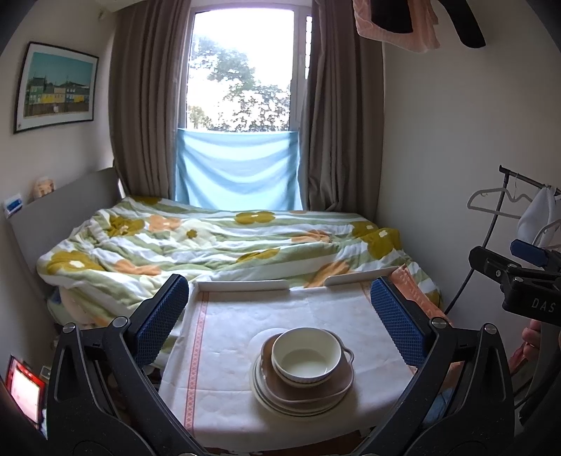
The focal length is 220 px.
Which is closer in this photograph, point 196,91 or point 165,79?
point 165,79

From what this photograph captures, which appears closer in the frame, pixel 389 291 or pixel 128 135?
pixel 389 291

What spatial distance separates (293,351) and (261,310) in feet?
0.584

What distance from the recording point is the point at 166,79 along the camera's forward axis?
1.162 meters

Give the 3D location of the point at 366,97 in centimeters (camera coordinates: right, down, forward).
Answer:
(62.7, -84.7, 130.7)

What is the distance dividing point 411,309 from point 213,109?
1.761 metres

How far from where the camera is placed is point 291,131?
159.9 cm

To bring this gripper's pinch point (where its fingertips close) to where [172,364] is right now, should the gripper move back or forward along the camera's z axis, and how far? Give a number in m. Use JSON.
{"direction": "forward", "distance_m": 0.181}

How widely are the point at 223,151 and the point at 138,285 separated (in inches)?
47.38

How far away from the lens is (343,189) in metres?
1.569

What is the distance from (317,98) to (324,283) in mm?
1261

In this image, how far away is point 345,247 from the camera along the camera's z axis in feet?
3.458

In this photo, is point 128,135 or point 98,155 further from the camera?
point 128,135

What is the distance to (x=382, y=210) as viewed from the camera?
1493mm

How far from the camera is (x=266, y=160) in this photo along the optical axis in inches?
65.28

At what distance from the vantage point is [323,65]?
1.224 metres

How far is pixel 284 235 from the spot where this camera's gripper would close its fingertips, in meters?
1.099

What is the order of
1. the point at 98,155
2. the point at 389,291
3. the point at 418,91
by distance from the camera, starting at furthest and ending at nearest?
the point at 98,155
the point at 418,91
the point at 389,291

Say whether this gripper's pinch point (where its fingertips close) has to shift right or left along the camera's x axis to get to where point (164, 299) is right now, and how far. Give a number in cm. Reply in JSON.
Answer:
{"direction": "left", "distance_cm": 5.5}

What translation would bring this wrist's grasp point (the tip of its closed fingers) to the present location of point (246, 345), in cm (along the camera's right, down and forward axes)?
(-7.2, 24.9, 27.3)

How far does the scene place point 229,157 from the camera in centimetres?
160.1

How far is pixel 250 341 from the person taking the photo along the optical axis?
1.355 ft

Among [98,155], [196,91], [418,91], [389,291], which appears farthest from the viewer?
[196,91]

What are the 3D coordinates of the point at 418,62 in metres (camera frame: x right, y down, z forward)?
(0.850, -0.938, 0.872)

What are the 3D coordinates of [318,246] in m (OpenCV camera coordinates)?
(0.179, 0.148, 0.991)

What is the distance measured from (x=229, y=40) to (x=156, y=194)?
1.379 m

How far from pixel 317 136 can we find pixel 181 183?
3.666 ft
